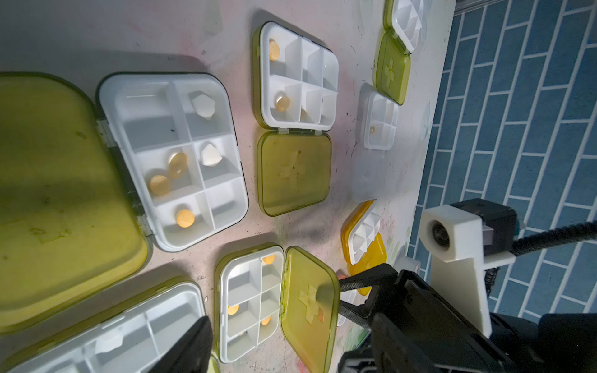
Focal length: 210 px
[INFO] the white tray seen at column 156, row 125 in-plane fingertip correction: left: 2.8 in, up: 2.8 in
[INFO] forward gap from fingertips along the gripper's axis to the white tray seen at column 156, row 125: 2.1 in
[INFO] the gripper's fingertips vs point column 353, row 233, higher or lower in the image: lower
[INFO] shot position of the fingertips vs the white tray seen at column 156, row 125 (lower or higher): lower
